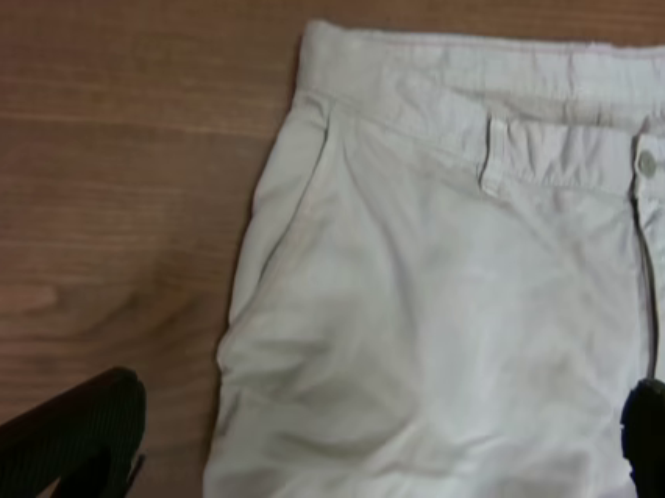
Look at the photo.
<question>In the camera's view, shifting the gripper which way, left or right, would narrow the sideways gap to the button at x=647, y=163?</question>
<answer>right</answer>
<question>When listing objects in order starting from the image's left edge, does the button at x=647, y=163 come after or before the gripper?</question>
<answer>after</answer>
